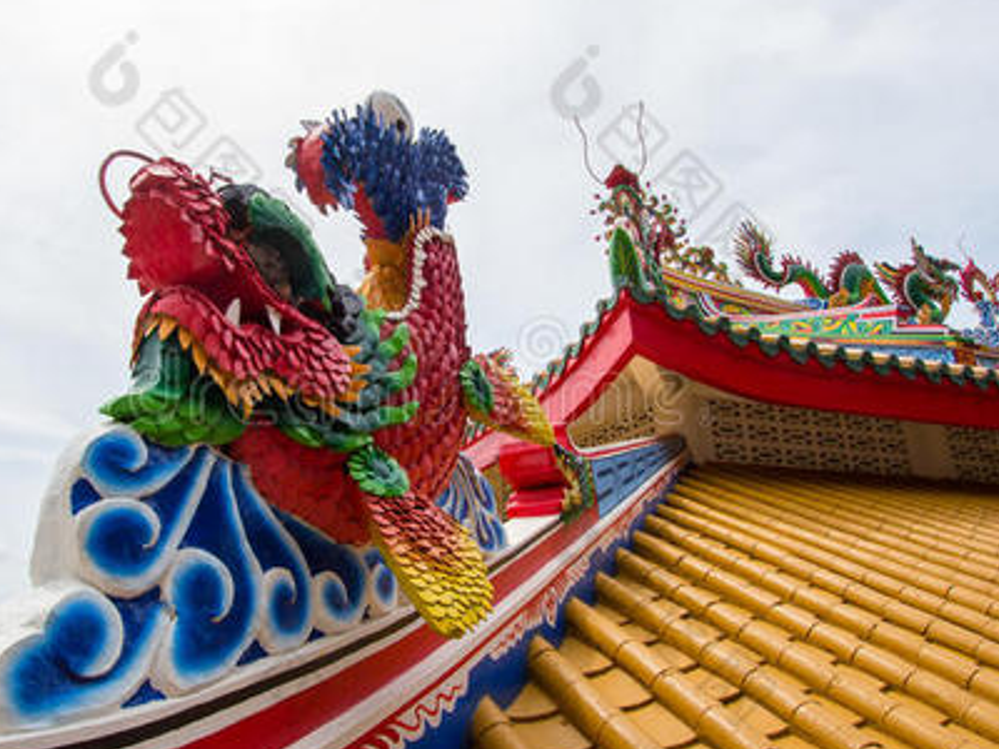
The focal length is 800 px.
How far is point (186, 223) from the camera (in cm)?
123.4
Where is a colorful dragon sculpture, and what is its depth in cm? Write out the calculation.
Pixel: (328, 348)
Edge pixels: (178, 163), (473, 622)
Span in pixels = sqrt((473 - 178)^2 + (622 - 163)^2) = 546 px
Actual span ≈ 95.0 cm
Depth = focal length * actual span / span in pixels = 800 * 95.0 / 546 = 139.2 cm
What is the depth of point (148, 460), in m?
1.163
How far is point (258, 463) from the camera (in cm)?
131.0
